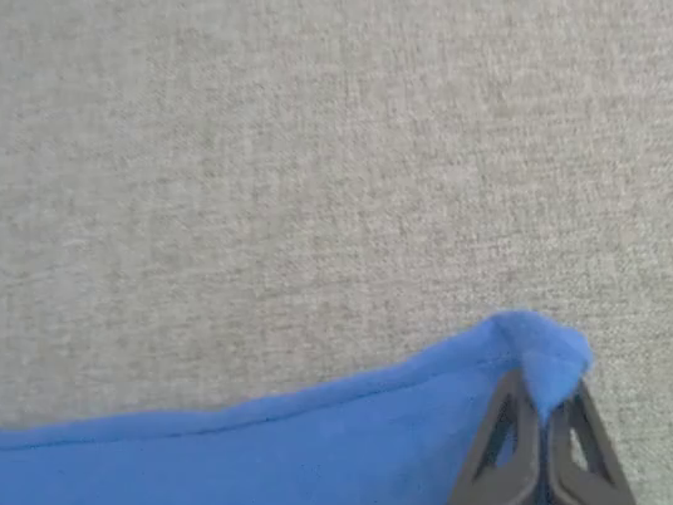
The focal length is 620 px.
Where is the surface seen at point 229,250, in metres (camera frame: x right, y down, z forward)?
(-0.020, 0.000, 0.135)

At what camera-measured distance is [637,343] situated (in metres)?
0.103

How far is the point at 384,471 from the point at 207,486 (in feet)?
0.106

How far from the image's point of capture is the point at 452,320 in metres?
0.115

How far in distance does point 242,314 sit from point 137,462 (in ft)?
0.107

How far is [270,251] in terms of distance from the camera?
0.132m

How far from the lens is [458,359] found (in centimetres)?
11.1

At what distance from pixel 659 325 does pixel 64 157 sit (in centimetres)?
13.0

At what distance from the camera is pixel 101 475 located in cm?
12.4

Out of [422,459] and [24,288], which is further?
[24,288]

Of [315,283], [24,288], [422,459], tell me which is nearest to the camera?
[422,459]

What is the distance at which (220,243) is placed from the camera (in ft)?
0.446

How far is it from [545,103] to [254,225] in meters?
0.064

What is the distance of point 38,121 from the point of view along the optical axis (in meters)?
0.163

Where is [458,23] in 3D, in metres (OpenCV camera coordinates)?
(0.026, -0.049, 0.138)

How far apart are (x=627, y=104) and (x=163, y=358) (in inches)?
4.10

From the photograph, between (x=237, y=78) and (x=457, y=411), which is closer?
(x=457, y=411)

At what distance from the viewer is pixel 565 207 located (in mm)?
116

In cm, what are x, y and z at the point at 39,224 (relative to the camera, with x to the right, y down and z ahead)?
(-6.0, -0.5, 15.2)

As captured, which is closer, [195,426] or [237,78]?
[195,426]

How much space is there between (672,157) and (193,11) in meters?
0.112

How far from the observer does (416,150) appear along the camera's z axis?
130 mm

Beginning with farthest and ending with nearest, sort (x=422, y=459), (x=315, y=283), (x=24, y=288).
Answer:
1. (x=24, y=288)
2. (x=315, y=283)
3. (x=422, y=459)
